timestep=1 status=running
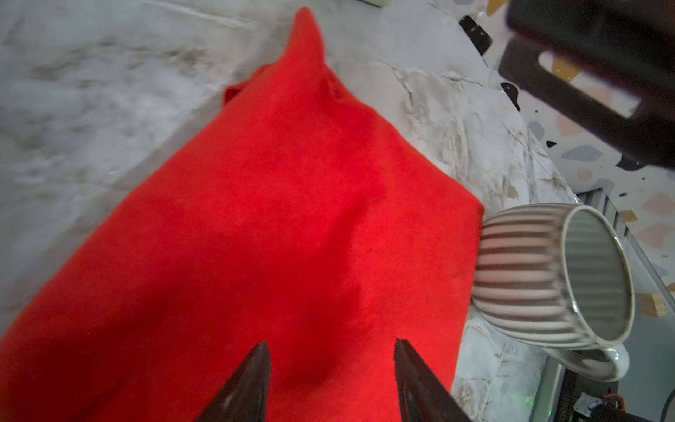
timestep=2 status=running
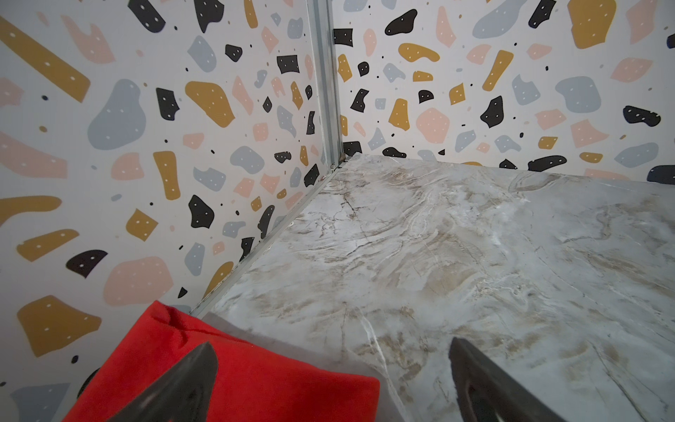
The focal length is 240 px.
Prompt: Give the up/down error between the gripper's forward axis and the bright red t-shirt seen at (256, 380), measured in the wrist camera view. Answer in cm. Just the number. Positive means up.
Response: -10.2

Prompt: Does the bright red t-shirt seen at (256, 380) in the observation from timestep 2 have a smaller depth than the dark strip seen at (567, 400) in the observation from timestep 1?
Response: Yep

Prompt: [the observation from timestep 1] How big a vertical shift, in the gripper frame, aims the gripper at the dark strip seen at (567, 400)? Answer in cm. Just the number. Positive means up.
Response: -15.9

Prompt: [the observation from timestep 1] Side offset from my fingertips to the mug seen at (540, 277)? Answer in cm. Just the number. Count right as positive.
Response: 13.5

